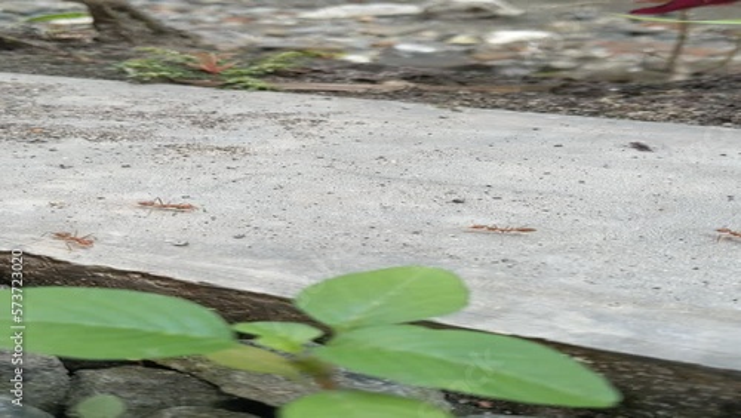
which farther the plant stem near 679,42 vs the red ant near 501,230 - The plant stem.
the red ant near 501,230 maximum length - 1 centimeter.
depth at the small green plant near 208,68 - 48 centimeters.
